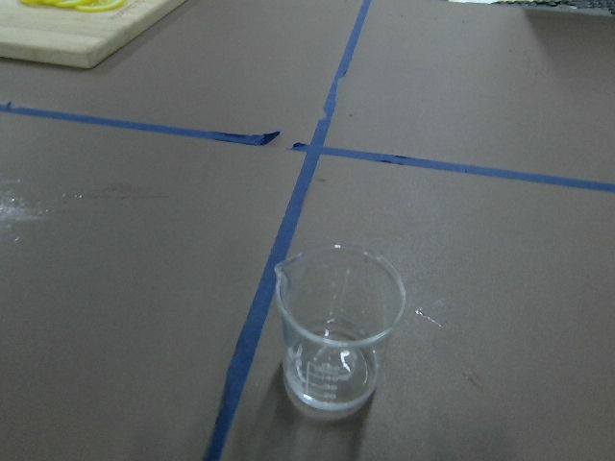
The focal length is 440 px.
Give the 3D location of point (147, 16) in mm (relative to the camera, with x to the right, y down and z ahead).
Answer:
(-182, -240, 501)

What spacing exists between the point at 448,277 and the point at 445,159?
11.9 cm

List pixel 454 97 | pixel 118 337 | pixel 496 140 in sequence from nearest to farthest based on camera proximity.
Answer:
1. pixel 118 337
2. pixel 496 140
3. pixel 454 97

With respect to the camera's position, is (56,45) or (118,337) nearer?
(118,337)

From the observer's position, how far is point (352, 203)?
29.9cm

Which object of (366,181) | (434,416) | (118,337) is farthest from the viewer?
(366,181)

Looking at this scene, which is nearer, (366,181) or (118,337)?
(118,337)

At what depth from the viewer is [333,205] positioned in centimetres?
29.7

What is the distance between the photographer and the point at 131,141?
34.6 centimetres

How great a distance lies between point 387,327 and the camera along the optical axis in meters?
0.229

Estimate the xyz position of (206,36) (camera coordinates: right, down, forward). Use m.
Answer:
(-0.115, -0.217, 0.501)

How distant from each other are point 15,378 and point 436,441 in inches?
7.51

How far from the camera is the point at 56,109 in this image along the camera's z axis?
1.238 feet

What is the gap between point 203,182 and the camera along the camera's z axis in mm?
310

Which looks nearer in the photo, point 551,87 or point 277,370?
point 277,370

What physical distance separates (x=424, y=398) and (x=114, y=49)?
1.459 feet

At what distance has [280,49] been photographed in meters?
0.480

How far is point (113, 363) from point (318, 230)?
0.136 metres

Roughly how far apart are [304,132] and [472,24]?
1.084ft

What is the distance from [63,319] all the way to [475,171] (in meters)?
0.283

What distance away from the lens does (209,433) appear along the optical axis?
0.188 meters

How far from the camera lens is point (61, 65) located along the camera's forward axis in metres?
0.438

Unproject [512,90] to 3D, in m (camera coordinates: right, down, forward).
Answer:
(0.195, -0.133, 0.425)
